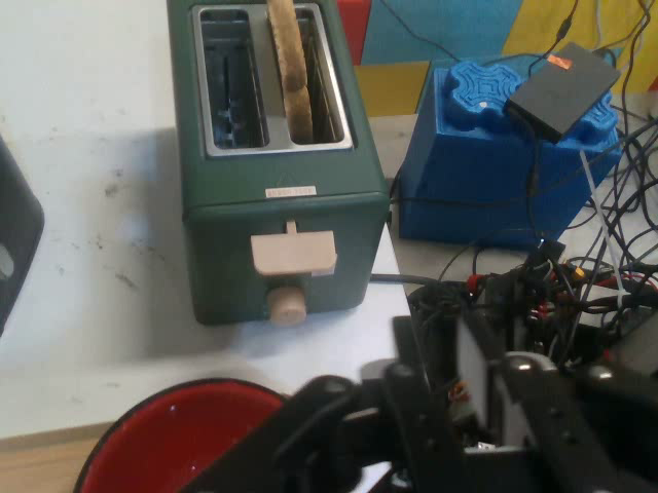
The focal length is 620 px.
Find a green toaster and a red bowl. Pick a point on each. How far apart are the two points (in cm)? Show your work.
Green toaster: pixel (284, 216), depth ~ 37.3 cm
Red bowl: pixel (172, 435), depth ~ 40.6 cm
Gap across the image ~ 16.0 cm
Depth gap = 40.6 - 37.3 = 3.3 cm
Straight-line distance = sqrt(gap across the image**2 + depth gap**2) = sqrt(16.0**2 + 3.3**2) = 16.3 cm
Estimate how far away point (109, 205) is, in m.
0.545
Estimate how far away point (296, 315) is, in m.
0.447
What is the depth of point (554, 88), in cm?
96.0
